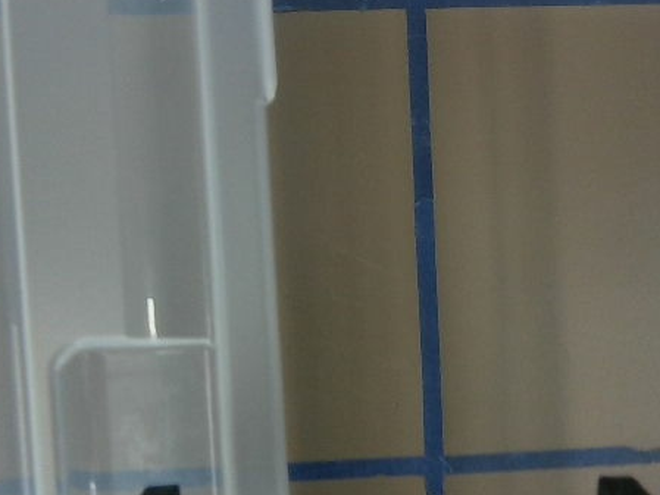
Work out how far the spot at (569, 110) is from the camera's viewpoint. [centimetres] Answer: 35.4 cm
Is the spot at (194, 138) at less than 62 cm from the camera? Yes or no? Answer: yes
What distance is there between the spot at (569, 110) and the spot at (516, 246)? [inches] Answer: 3.0 in
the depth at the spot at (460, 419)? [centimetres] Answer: 35.6 cm
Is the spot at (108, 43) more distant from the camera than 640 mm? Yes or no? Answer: no
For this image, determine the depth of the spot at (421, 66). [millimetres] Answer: 351 mm
